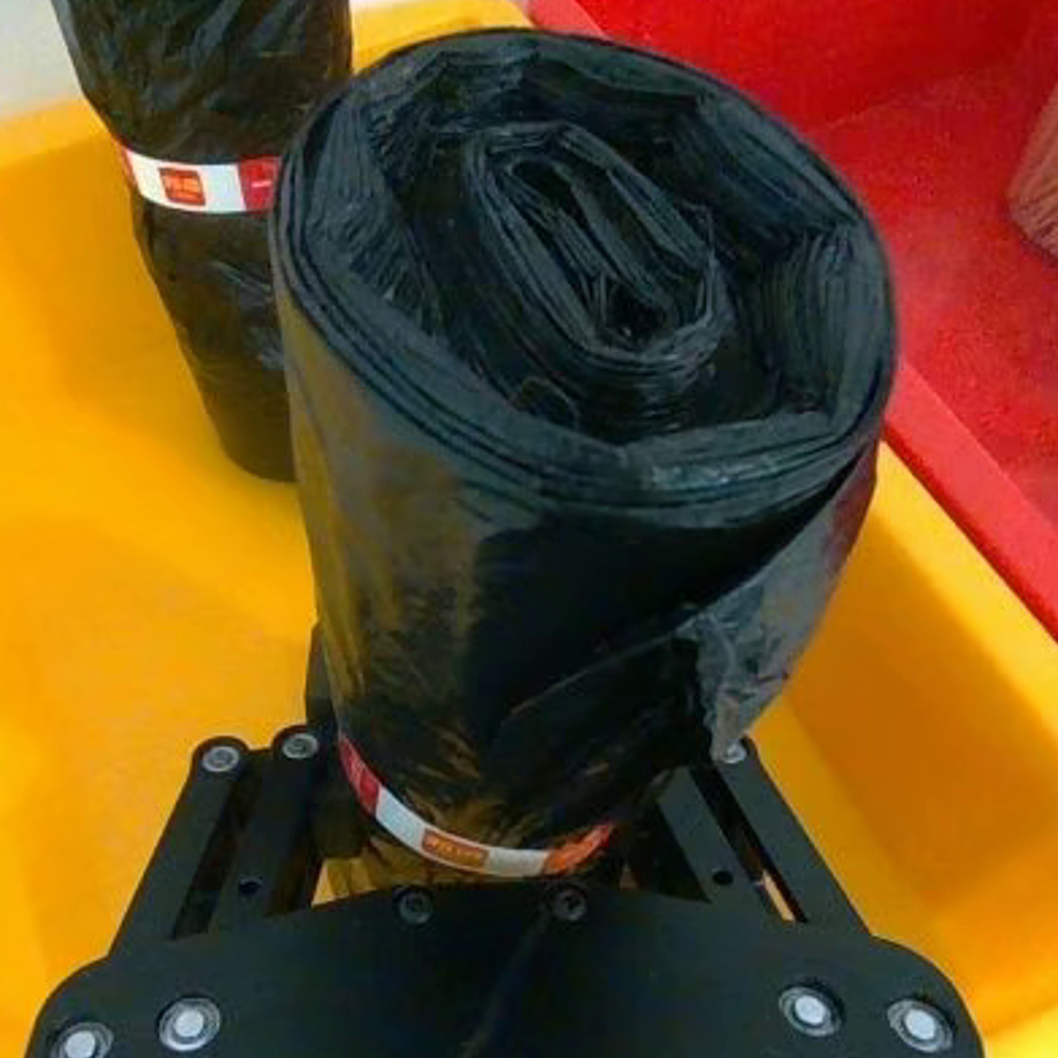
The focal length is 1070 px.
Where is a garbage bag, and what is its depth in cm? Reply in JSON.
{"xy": [588, 299], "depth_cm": 8.5}
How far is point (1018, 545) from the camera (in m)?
0.155
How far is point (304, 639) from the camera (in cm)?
23.6
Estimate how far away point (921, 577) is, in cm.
15.4
